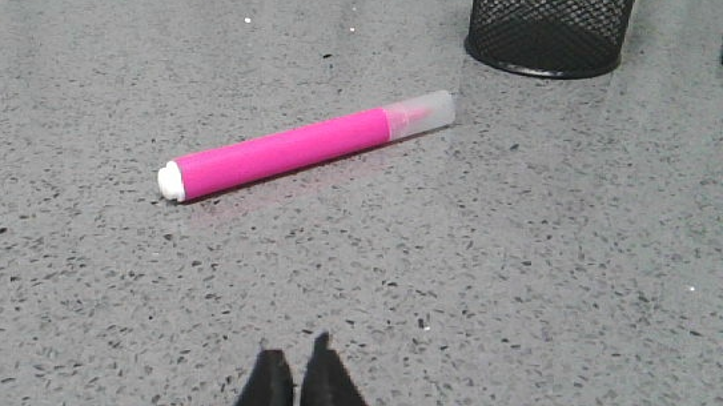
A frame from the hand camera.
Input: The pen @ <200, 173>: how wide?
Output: around 1.5cm
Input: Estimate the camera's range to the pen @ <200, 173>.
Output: around 23.6cm
